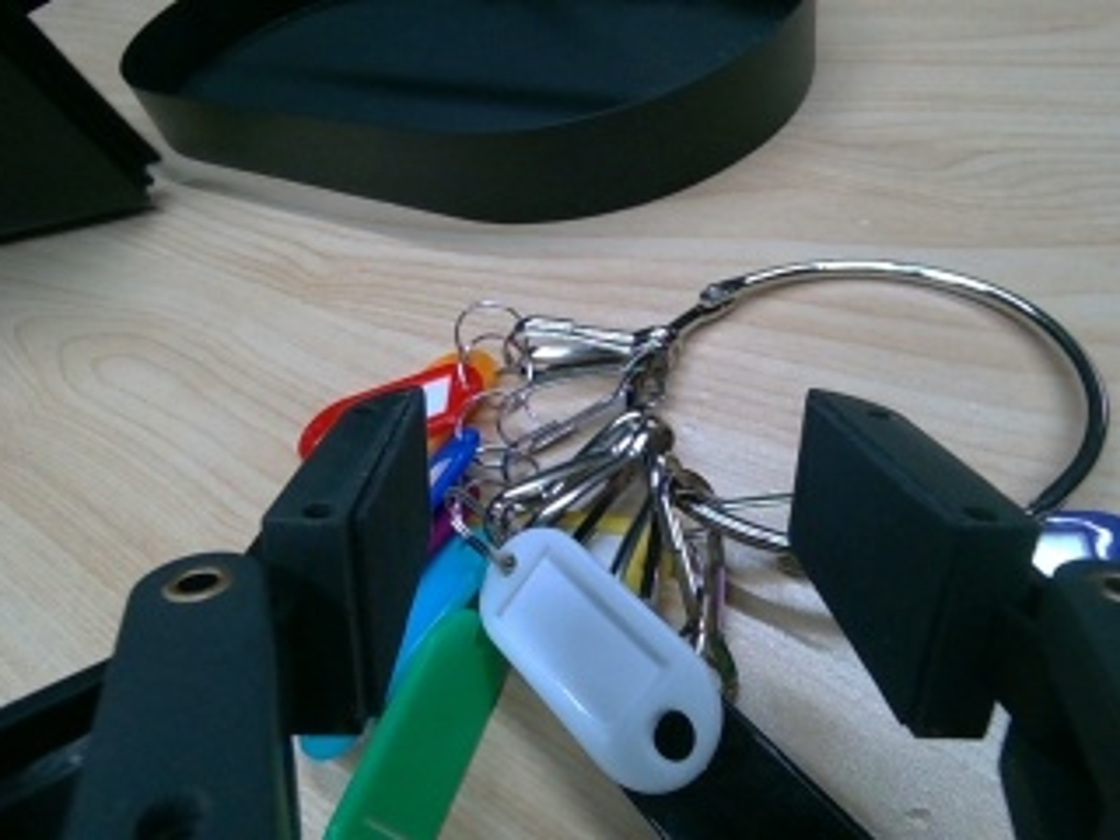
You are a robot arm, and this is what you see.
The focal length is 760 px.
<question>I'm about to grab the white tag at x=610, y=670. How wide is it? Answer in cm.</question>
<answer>~2.0 centimetres</answer>
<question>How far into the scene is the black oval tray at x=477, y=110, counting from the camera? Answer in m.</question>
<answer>~0.278 metres</answer>
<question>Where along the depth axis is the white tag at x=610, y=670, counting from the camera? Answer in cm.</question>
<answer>~11.1 centimetres</answer>
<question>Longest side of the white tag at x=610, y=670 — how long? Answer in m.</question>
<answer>~0.041 metres</answer>
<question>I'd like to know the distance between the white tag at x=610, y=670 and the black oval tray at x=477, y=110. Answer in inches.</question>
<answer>~8.9 inches</answer>
